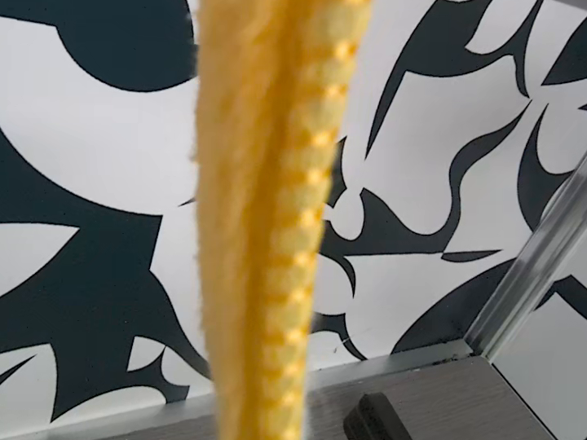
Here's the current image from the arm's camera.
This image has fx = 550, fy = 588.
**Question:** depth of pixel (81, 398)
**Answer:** approx. 0.429 m

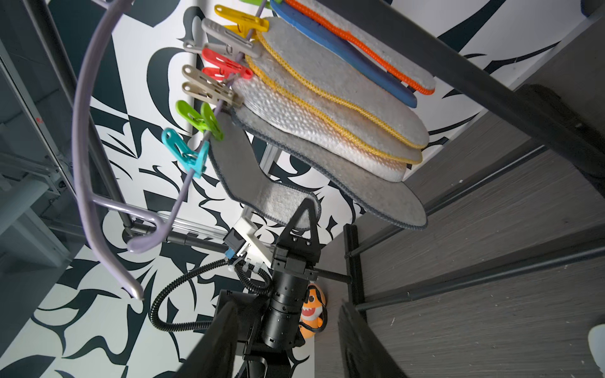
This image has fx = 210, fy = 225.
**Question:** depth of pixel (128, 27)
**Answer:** approx. 0.428 m

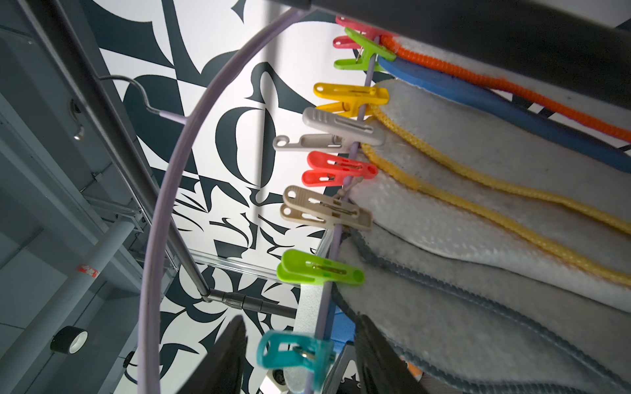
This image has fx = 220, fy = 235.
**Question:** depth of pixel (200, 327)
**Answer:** approx. 0.801 m

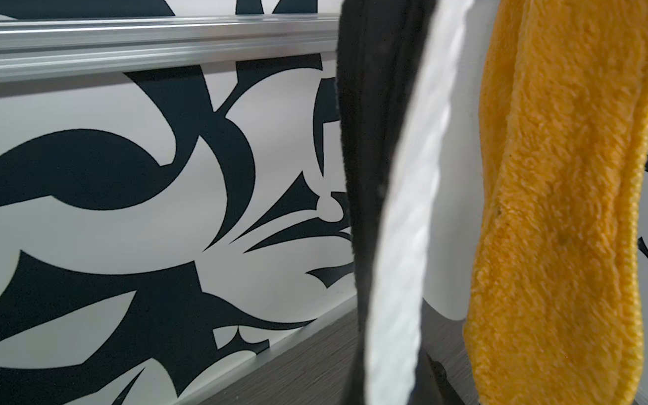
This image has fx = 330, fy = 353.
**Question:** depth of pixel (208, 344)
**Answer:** approx. 0.481 m

